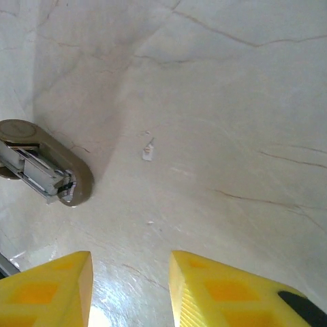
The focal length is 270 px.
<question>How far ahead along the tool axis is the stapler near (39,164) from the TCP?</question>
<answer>approx. 5.8 centimeters</answer>
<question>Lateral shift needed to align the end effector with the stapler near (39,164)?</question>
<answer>4.7 centimeters to the left</answer>
